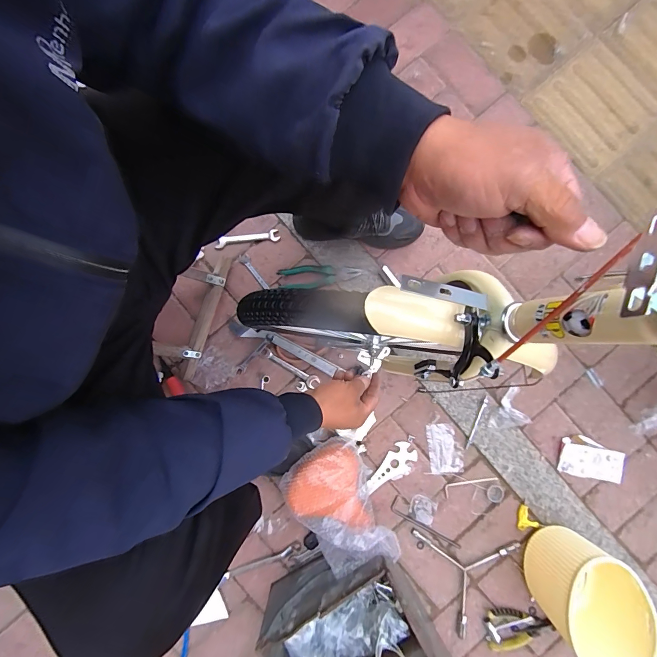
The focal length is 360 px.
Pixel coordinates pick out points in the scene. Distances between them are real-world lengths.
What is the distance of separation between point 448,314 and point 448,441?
1.730 feet

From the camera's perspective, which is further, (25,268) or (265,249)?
(265,249)

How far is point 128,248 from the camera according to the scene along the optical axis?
26.9 centimetres

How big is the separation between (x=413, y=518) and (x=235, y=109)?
837mm

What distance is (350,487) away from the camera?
72.8cm

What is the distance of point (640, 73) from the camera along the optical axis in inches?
30.90

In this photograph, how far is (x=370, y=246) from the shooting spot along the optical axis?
0.821 meters

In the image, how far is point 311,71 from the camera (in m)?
0.228

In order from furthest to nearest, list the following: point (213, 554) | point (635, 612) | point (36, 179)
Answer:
point (635, 612), point (213, 554), point (36, 179)

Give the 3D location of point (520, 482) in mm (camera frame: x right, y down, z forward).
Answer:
(423, 339, 801)

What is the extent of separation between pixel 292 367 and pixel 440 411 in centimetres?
34.8

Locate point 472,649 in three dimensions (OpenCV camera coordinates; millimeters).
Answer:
(314, 700, 798)

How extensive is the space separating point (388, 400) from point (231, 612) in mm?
576

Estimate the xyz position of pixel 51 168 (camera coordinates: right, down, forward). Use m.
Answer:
(-0.159, -0.092, 0.205)

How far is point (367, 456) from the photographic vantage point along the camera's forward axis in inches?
32.11

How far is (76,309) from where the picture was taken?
251 mm

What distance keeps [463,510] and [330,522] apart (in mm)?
311

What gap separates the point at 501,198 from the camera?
0.206 m

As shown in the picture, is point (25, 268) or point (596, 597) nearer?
point (25, 268)

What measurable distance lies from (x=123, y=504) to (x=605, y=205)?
1.015m

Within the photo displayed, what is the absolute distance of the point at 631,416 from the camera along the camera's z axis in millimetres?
778

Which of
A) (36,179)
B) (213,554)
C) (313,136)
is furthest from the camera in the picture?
(213,554)

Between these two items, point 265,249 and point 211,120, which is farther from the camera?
point 265,249
